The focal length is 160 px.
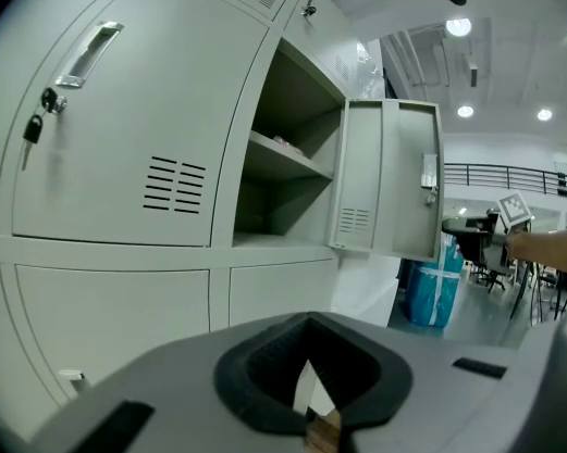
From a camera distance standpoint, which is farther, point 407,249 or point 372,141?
point 372,141

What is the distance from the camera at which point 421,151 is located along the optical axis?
29.8cm

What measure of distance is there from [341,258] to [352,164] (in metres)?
0.252

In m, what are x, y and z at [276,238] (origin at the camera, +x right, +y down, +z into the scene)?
(-0.020, 0.036, 0.498)

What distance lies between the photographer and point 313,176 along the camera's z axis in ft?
1.605

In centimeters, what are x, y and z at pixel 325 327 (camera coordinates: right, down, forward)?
(2.3, 5.8, 8.2)

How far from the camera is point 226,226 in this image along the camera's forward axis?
0.746ft

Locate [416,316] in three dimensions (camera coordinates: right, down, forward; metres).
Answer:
(1.104, 0.771, 1.005)

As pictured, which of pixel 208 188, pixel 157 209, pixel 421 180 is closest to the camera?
pixel 157 209

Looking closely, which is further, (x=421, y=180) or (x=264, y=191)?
(x=264, y=191)

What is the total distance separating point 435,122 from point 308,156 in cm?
40.1

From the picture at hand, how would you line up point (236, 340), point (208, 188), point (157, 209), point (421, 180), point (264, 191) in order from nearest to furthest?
point (236, 340), point (157, 209), point (208, 188), point (421, 180), point (264, 191)

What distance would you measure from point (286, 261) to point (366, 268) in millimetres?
326

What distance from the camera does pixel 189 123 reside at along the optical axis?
178 millimetres

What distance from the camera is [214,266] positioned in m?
0.220

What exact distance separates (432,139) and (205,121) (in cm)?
48.4

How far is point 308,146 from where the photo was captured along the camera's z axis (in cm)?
54.4

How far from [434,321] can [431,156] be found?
145.1 centimetres

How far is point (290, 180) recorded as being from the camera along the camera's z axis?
1.948ft

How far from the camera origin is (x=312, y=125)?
21.01 inches

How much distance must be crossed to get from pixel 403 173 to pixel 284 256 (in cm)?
33.7

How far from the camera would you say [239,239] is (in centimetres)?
34.4

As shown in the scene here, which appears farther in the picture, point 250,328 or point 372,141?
point 372,141
